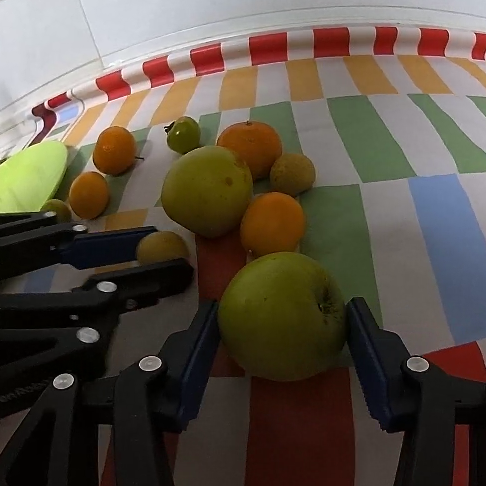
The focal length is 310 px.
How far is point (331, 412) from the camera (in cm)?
10.8
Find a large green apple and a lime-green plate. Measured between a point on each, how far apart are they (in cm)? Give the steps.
Large green apple: pixel (280, 314), depth: about 9.2 cm
Lime-green plate: pixel (29, 176), depth: about 24.8 cm
Offset in the image plane: about 28.3 cm
Depth offset = 24.8 - 9.2 = 15.6 cm
Total distance = sqrt(offset in the image plane^2 + depth offset^2) = sqrt(28.3^2 + 15.6^2) = 32.3 cm
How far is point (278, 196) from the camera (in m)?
0.153
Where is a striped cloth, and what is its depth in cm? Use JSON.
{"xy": [472, 201], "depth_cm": 16.8}
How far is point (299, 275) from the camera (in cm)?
10.1
